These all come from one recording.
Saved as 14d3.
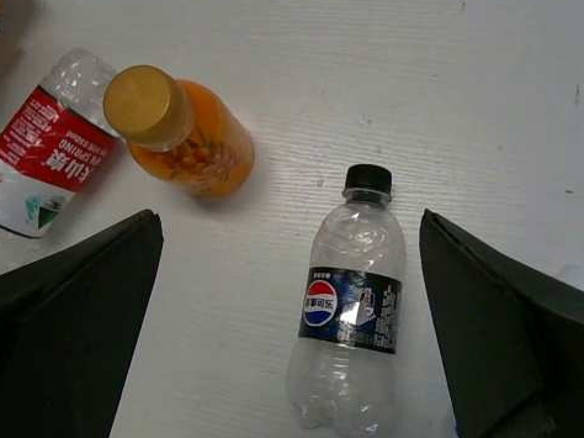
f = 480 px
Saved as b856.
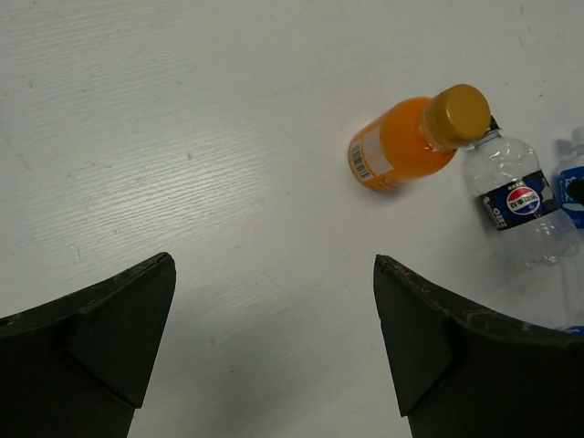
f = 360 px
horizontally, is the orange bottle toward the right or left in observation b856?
right
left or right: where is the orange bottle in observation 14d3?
left
